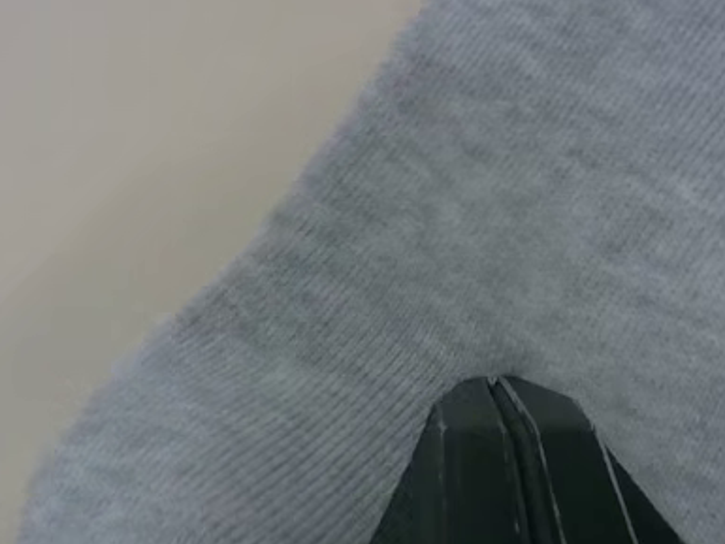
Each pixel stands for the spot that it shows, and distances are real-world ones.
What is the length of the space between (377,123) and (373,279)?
0.067 ft

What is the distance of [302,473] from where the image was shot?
8.7cm

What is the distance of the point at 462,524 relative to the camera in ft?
0.203

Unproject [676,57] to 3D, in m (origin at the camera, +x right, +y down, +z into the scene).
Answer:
(0.038, -0.026, 0.089)

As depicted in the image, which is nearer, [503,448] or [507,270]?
[503,448]

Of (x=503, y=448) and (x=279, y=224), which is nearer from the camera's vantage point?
(x=503, y=448)

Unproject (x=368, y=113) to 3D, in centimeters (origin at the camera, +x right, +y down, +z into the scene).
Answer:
(0.1, -2.1, 9.9)

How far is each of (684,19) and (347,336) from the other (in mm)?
57

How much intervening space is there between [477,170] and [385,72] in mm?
18

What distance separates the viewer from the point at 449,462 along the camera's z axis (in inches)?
2.70

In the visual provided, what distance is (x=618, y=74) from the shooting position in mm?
91

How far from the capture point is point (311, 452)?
8.8 cm

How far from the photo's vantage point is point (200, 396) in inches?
3.69

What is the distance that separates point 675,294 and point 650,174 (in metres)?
0.015

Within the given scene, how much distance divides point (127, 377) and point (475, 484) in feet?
0.171

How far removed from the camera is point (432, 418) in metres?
0.074

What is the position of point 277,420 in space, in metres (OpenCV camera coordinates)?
(-0.010, 0.018, 0.091)

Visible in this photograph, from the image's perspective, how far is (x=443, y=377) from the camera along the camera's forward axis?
8.7 centimetres

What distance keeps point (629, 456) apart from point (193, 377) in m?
0.055

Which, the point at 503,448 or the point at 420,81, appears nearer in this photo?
the point at 503,448

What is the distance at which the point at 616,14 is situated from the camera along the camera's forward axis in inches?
3.62
